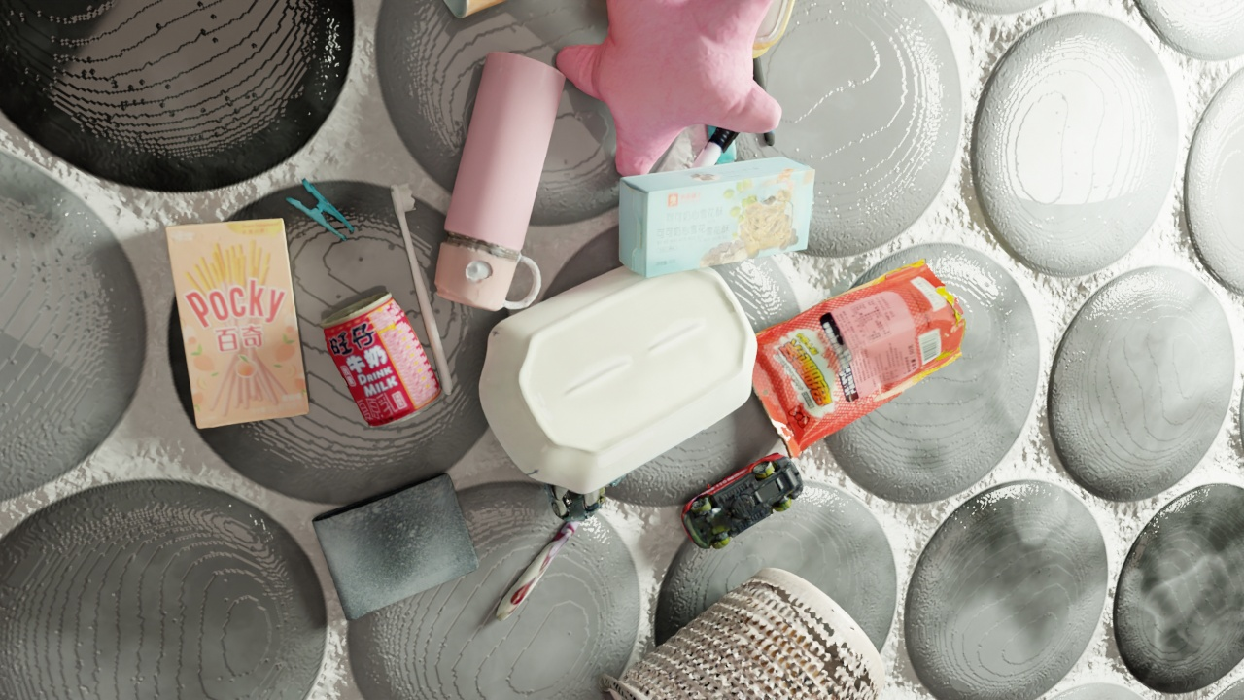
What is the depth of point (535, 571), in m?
0.80
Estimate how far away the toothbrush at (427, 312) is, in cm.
74.1
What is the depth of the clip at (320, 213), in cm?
70.8
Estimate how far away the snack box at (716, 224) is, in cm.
76.9
